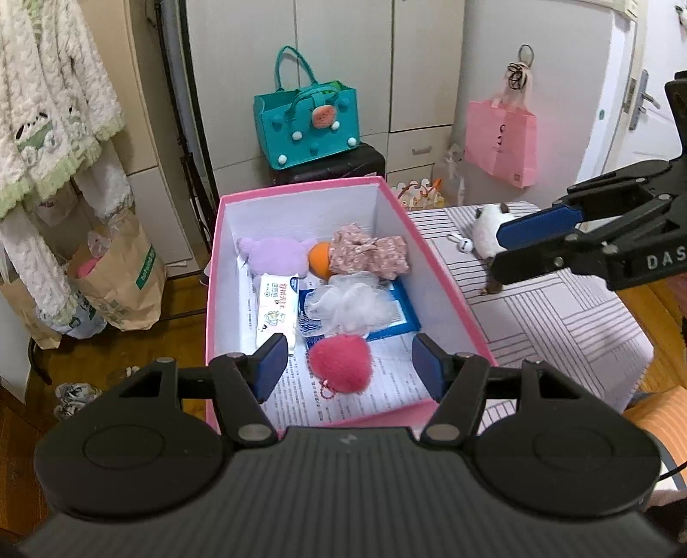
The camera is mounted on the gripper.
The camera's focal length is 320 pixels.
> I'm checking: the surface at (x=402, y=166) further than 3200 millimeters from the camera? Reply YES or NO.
NO
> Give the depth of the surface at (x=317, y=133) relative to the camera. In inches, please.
approximately 34.6 inches
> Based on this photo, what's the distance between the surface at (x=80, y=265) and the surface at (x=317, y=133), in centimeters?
approximately 87.7 centimeters
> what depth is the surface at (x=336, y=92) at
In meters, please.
approximately 0.795 meters
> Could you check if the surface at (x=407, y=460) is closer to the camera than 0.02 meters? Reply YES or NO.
NO
